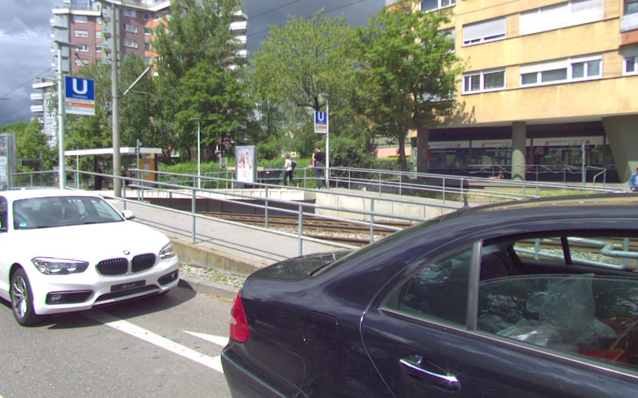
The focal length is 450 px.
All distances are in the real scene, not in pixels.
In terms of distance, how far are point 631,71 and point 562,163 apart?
279 inches

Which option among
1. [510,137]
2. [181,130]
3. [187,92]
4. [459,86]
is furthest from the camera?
[187,92]

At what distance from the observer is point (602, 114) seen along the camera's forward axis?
22739 mm

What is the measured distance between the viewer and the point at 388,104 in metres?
25.1

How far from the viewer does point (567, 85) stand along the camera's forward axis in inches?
910

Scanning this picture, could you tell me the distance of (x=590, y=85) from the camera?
73.6 ft

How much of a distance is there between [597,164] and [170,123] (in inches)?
1710

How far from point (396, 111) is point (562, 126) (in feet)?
34.2

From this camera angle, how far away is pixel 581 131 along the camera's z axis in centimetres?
2631

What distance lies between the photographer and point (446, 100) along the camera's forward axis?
25.5 m

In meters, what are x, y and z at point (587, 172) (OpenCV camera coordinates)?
(13.32, -1.31, 22.83)

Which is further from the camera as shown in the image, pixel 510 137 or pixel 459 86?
pixel 510 137

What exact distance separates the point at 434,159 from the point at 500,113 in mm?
6928

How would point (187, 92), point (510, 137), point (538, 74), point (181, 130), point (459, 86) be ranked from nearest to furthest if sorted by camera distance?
1. point (538, 74)
2. point (459, 86)
3. point (510, 137)
4. point (181, 130)
5. point (187, 92)

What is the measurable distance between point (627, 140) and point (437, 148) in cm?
1128

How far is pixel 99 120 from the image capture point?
54648 millimetres

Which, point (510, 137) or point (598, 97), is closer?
point (598, 97)

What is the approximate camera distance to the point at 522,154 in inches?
1012

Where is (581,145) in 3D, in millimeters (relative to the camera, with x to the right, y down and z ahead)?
(15107, -3061, 26394)

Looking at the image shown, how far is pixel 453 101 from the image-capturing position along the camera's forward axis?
2713 centimetres

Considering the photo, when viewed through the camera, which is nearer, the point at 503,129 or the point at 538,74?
the point at 538,74

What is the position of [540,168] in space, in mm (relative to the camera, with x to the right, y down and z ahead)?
(13608, -1836, 28099)

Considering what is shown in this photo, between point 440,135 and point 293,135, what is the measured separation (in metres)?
28.7
